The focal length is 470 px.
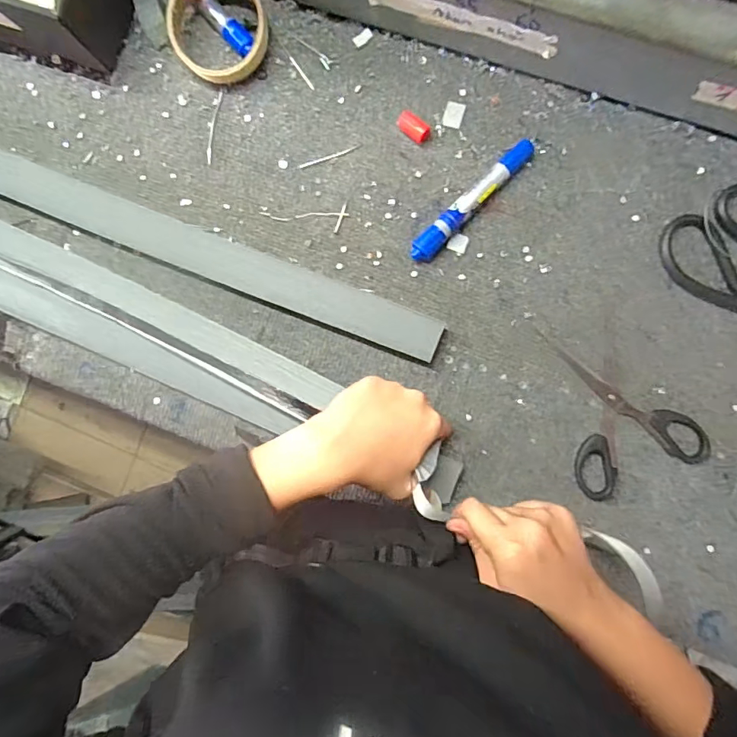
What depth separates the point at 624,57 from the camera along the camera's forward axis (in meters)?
0.391

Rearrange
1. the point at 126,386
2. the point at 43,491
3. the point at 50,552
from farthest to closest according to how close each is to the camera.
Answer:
1. the point at 43,491
2. the point at 126,386
3. the point at 50,552

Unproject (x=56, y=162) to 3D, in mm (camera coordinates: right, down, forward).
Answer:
(-306, -202, 433)

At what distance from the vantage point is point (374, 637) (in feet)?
0.876

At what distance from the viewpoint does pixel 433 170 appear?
16.71 inches

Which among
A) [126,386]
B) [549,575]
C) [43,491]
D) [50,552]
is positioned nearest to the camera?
[50,552]

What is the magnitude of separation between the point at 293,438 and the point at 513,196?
0.935ft

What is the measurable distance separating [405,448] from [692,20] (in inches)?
14.19

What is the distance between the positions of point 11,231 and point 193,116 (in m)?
0.200

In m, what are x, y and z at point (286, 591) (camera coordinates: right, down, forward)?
(-0.051, 0.135, 0.293)

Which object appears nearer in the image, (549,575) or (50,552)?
(50,552)

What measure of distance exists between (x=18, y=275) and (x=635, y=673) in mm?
562

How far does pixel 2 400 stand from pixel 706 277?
1731mm

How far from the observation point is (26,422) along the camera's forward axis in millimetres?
1419

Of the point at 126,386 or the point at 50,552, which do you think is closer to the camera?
the point at 50,552

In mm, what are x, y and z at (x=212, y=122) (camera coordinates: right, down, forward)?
(-149, -232, 426)

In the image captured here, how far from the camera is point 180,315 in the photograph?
0.399m

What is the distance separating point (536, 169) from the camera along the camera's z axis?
0.419m

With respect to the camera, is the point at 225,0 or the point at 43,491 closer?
the point at 225,0

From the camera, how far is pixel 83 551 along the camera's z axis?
0.274m

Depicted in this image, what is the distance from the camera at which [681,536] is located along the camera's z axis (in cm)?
43.3

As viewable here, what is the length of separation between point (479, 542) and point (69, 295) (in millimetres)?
398

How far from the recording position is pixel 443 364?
17.03 inches
